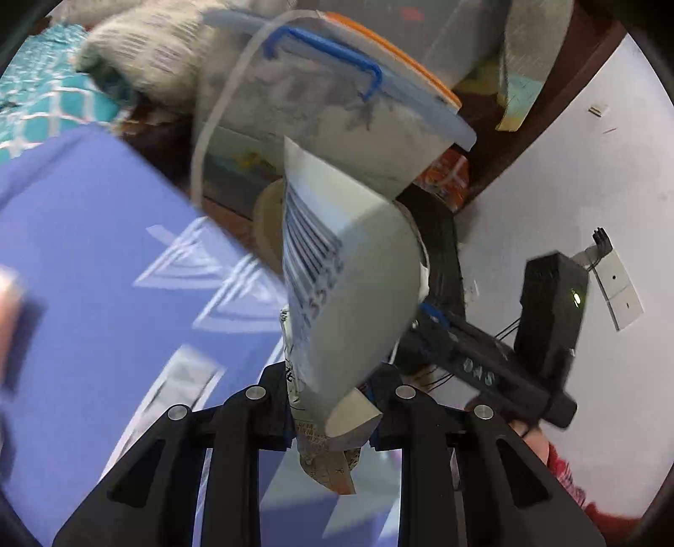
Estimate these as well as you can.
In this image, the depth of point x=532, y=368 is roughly 13.2 cm.
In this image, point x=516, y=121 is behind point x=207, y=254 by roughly 8.3 cm.
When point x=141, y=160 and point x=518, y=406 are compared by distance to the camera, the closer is point x=518, y=406.
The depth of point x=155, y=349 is 14.4 cm.
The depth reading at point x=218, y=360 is 16.1 cm.
